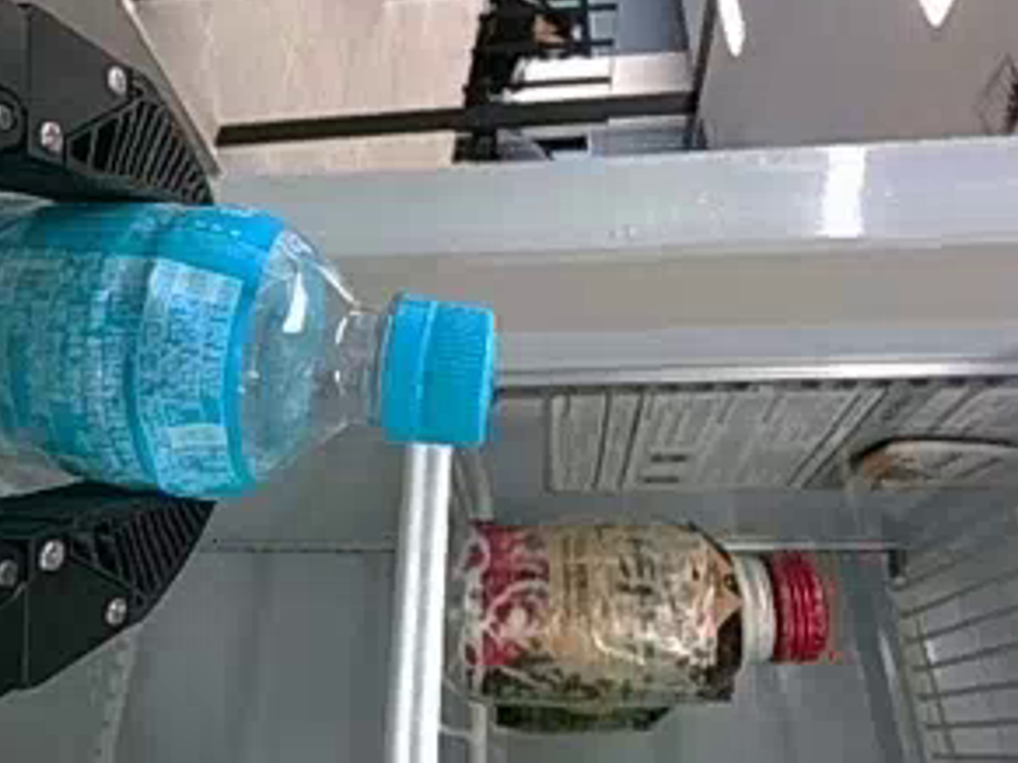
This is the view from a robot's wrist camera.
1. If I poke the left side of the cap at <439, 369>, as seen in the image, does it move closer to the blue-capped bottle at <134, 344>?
no
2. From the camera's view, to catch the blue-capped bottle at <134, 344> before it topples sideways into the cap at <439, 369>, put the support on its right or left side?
right
